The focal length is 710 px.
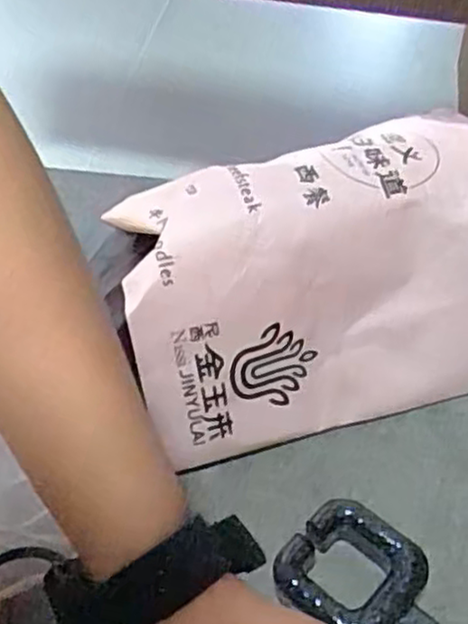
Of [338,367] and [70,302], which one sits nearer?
[70,302]

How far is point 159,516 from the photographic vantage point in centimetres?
23.9

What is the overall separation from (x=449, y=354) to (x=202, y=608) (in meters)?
0.334

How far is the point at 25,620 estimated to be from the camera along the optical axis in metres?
0.372

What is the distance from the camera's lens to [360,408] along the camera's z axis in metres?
0.510

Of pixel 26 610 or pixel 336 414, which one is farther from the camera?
pixel 336 414

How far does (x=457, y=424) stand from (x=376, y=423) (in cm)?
5.9

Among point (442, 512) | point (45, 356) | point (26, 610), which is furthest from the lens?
point (442, 512)

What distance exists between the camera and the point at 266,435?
498mm

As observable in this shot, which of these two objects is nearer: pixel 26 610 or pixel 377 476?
pixel 26 610

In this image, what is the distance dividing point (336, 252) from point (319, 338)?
2.33 inches

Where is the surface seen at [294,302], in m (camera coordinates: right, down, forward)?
(0.041, -0.006, 0.473)

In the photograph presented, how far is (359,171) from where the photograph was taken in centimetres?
48.3

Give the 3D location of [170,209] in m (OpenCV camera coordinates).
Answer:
(-0.041, -0.067, 0.483)

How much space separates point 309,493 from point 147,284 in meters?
0.180

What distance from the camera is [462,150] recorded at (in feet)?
1.712

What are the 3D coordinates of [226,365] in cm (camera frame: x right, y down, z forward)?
(-0.5, 3.5, 46.8)

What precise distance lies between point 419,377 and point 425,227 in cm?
10.8

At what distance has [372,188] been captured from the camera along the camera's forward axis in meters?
0.476

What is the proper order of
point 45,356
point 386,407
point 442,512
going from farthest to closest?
point 386,407, point 442,512, point 45,356

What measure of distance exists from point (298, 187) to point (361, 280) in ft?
0.246

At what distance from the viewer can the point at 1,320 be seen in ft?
0.786

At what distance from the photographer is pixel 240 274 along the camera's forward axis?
1.490 ft
